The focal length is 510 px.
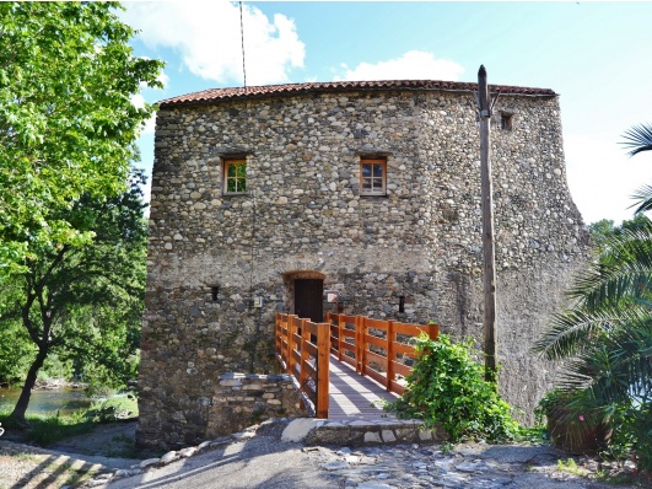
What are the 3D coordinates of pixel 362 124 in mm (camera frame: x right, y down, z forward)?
(794, -2590, 11094)

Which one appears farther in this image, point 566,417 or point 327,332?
point 327,332

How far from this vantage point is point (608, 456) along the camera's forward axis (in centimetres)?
446

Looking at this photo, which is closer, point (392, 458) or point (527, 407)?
point (392, 458)

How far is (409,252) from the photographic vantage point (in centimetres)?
1078

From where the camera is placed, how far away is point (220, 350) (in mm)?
10976

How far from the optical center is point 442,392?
17.0 ft

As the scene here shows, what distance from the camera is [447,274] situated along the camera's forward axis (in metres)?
10.8

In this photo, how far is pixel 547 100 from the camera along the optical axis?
12.5 m

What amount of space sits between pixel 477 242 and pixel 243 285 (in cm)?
516

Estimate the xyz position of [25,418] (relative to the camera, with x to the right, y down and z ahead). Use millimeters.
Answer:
(-8993, 5191, 15152)

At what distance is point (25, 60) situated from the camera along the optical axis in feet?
23.8

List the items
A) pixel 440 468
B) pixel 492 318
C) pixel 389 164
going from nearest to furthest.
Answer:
1. pixel 440 468
2. pixel 492 318
3. pixel 389 164

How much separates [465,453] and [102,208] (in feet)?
43.4

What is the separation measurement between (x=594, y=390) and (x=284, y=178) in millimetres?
8138

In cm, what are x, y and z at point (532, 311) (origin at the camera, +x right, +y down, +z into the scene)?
(472, 153, 1182)

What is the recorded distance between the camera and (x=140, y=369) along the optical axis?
11287mm

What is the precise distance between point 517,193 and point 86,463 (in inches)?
417

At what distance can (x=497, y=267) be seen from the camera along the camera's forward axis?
1118cm

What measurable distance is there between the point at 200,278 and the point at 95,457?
4383mm

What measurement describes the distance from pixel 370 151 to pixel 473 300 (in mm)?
3878

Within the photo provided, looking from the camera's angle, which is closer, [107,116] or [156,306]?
[107,116]

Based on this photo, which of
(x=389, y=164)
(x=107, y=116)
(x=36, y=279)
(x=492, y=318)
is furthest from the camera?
(x=36, y=279)
